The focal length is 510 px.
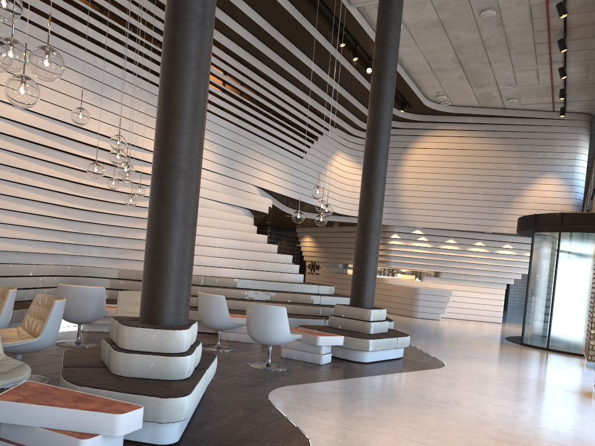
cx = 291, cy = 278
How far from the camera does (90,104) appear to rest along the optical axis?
7212mm

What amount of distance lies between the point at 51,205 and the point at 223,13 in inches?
181

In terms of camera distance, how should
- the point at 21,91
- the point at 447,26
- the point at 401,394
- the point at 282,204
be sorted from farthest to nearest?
the point at 282,204 → the point at 447,26 → the point at 401,394 → the point at 21,91

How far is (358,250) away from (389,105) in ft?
7.23

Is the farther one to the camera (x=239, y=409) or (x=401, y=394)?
(x=401, y=394)

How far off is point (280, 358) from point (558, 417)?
330 cm

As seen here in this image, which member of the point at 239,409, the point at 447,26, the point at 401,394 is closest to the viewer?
the point at 239,409

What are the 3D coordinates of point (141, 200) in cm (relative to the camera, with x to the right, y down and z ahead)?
(-250, -131, 853)

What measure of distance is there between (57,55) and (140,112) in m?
5.82

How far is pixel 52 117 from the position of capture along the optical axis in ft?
22.1

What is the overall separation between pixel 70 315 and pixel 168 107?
3497 mm

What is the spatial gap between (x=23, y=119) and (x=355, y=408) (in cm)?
534

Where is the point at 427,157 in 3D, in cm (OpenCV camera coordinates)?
(404, -358, 1516)

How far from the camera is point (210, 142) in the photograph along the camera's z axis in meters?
9.61

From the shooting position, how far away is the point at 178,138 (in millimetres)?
3789

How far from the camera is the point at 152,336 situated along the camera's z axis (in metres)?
3.65

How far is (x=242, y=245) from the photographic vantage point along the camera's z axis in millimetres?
9771

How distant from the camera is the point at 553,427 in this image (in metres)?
4.66

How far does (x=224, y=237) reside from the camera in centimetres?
966

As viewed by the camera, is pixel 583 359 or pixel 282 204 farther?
pixel 282 204

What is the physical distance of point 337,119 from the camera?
14053mm

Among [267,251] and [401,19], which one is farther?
[267,251]

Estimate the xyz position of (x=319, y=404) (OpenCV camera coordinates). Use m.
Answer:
(0.26, 1.16, 4.69)
